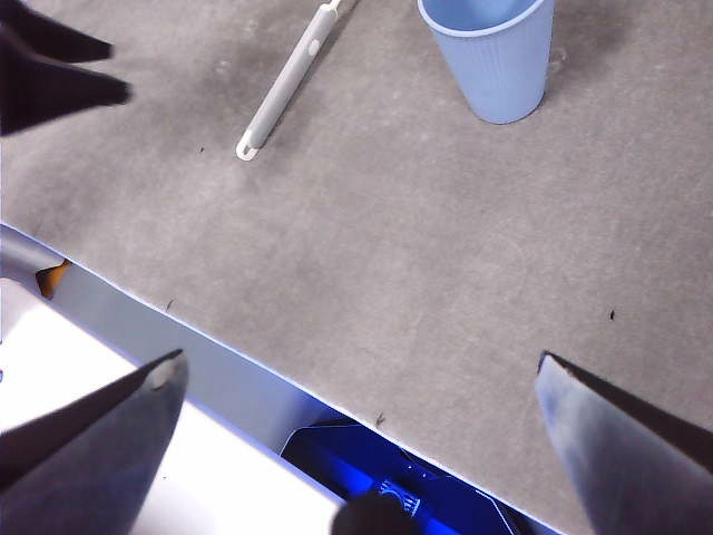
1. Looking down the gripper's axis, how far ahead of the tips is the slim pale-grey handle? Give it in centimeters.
39.5 centimetres.
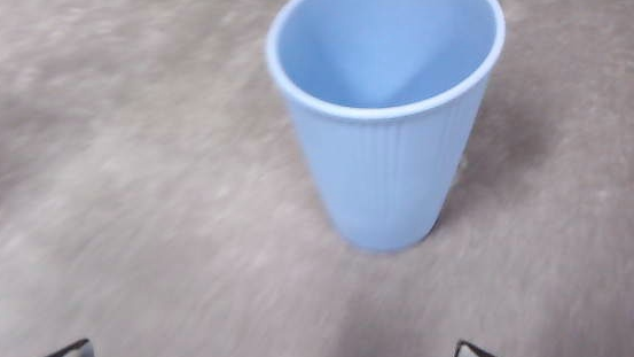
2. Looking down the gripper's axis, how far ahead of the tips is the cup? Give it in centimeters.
12.4 centimetres.
